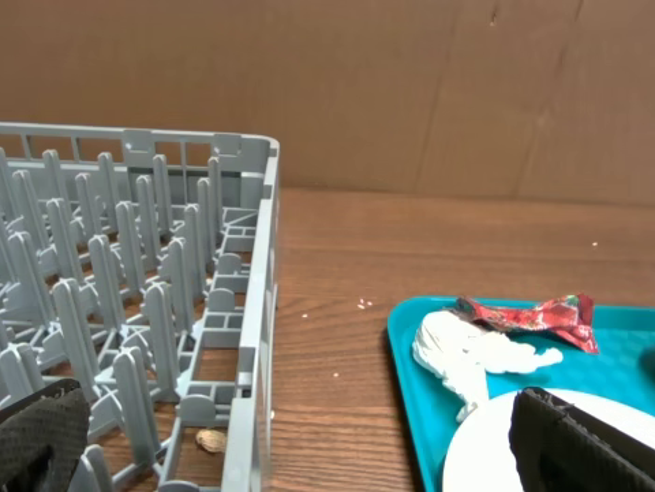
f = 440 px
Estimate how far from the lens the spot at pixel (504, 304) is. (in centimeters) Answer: Around 39.2 centimeters.
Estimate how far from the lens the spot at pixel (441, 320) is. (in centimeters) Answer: Around 33.4 centimeters.
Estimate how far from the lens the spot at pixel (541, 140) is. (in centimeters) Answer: Around 60.7 centimeters.
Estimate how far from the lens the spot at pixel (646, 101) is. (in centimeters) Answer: Around 58.9 centimeters.
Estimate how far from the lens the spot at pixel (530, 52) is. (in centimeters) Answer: Around 54.5 centimeters.
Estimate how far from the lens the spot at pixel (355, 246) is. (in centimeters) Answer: Around 49.4 centimeters.
